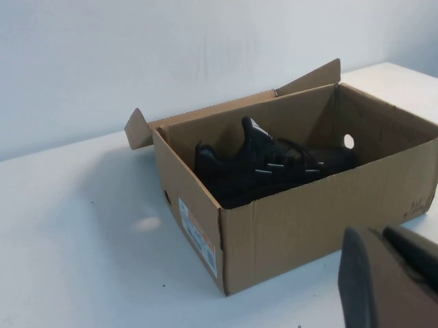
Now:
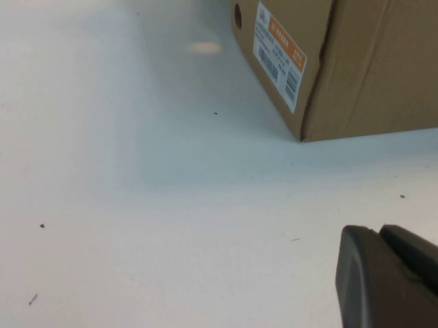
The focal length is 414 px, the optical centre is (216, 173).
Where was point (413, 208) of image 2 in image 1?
out of view
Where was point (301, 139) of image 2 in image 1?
[226, 295]
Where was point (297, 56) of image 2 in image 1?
[209, 243]
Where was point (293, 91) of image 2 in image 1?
[213, 264]
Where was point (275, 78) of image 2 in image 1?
[200, 250]
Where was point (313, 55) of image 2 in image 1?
[217, 247]
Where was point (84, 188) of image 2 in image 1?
out of view
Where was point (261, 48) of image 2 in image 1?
[187, 227]
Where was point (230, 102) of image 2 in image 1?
[173, 272]
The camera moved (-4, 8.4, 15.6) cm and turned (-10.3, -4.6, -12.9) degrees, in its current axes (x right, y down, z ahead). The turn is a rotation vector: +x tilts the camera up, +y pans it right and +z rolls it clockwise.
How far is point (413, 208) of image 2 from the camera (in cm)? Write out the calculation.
Match in image 1: out of view, so can't triangulate
Estimated depth ~ 28.9 cm
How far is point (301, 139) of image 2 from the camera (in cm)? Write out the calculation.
Match in image 1: (226, 295)
Lens distortion: small
Corrected for the turn = (226, 295) rotated by (10.3, 4.6, 12.9) degrees = (240, 221)
Parallax in y = 221 - 139 = 82 px
Pixels from centre = 221 - 173 = 48 px
Depth = (focal length * move down - pixels from centre * move ahead) / parallax = (414 * 8.4 - 48 * 15.6) / 82 = (3477.6 - 748.8) / 82 = 2728.8 / 82 = 33.3 cm
